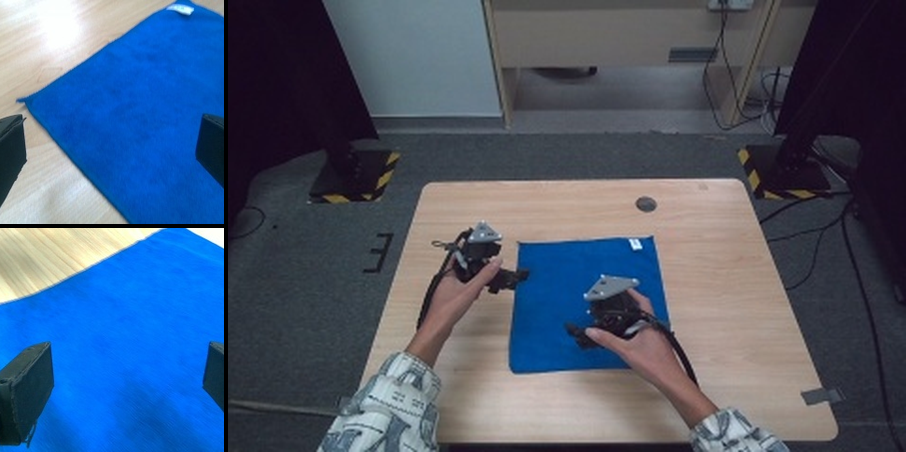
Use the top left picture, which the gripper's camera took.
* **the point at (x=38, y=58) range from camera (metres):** 0.221
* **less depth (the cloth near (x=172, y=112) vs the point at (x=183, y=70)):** cloth near (x=172, y=112)
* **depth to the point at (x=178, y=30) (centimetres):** 28.2
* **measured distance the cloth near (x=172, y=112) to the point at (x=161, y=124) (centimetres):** 1.9
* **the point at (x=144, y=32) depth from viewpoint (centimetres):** 27.0
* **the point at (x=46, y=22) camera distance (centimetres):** 25.7
